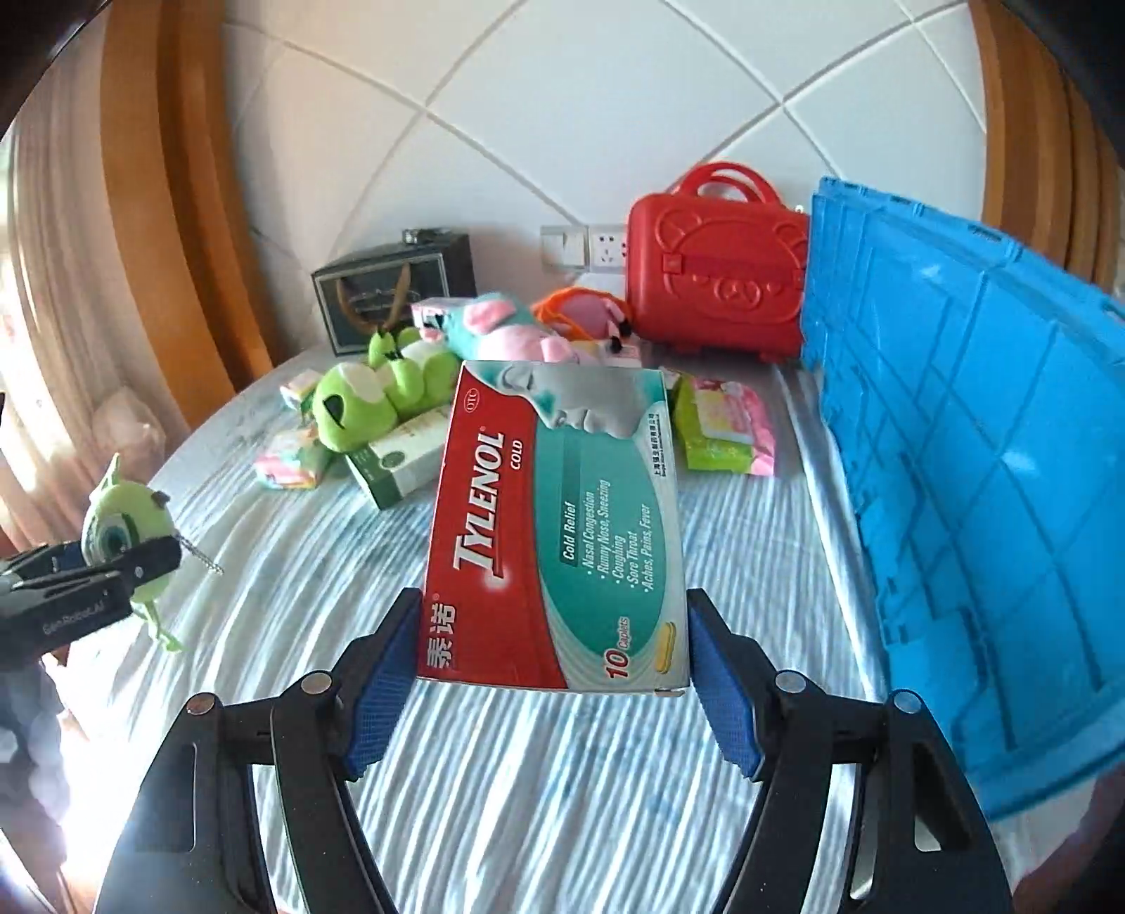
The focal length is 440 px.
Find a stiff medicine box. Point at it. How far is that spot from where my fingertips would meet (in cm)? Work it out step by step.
Where the fingertips would meet: pixel (559, 597), depth ≈ 12.9 cm
Stiff medicine box: pixel (556, 557), depth ≈ 11.0 cm
Ahead = object depth − fingertip depth = 11.0 − 12.9 = -1.9 cm
Right of the fingertips ≈ -0.1 cm
Down from the fingertips ≈ -1.6 cm
Straight-line distance = √(ahead² + right² + down²) = √((-1.9)² + (-0.1)² + (-1.6)²) = 2.5 cm
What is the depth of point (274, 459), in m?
0.423
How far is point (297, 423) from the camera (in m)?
0.556
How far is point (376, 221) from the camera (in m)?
0.646
